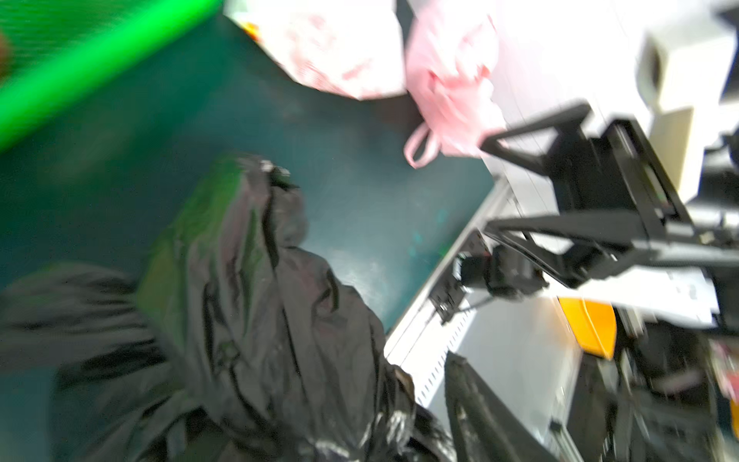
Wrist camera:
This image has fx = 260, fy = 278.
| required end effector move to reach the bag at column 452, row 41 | 5.0 inches to the right, 5.6 inches up, 15.4 inches forward. |
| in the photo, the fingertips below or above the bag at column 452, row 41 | Below. |
